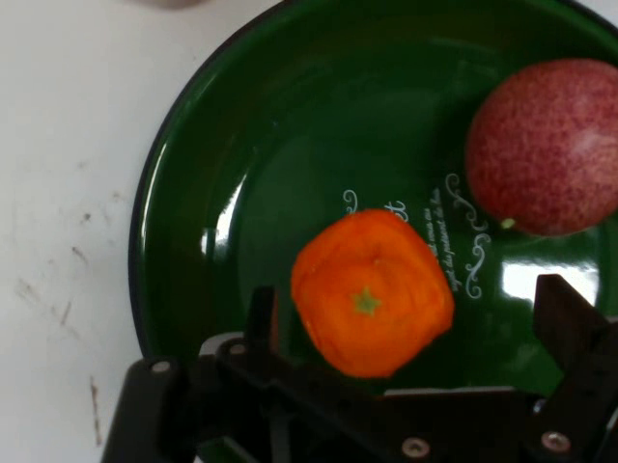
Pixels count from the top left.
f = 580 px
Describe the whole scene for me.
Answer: A shiny dark green dish with a dark rim sits on a white surface that has some marks and scuffs. An orange, rounded item with a small green star-shaped spot and a speckled dark red round fruit are in the dish. Black gripper parts reach in along the bottom of the view.
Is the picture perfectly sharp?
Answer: No, the picture looks a little soft and blurry.
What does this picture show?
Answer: It shows a robot gripper over a green dish that holds an orange fruit-like item and a round red fruit.
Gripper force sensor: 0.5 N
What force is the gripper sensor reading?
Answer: The gripper force sensor reads 0.5 N.
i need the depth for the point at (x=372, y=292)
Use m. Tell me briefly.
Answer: 0.194 meters.
